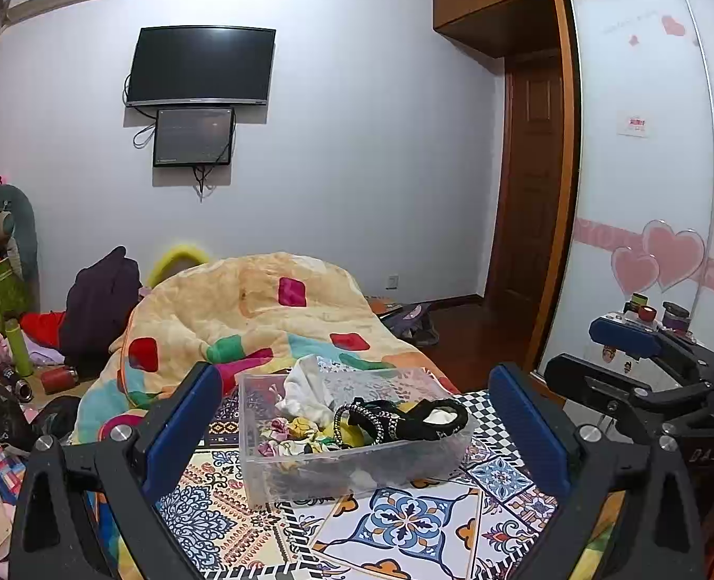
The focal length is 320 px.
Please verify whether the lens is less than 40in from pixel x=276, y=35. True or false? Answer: false
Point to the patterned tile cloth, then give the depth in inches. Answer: x=408, y=527, 10.1in
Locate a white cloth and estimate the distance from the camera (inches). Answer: x=306, y=393, 14.8in
